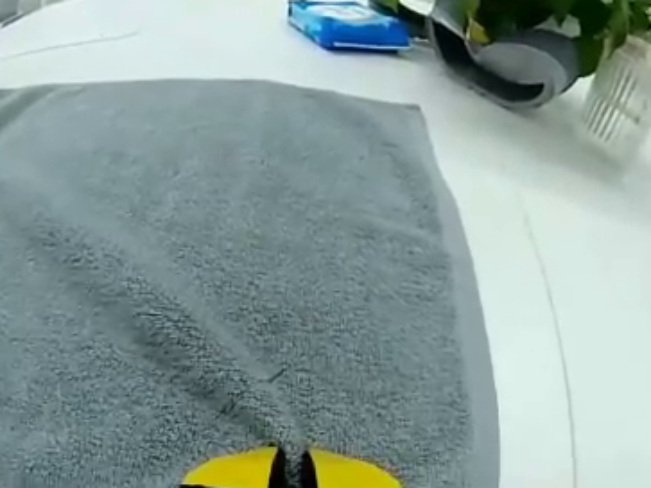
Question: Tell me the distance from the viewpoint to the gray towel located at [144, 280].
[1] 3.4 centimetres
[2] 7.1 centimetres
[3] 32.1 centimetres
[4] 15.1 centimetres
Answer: 4

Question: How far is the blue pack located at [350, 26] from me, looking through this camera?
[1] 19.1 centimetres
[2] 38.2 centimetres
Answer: 2

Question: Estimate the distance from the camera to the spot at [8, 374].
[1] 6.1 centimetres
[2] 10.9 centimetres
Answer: 2

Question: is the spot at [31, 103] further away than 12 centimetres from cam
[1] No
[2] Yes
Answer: 2

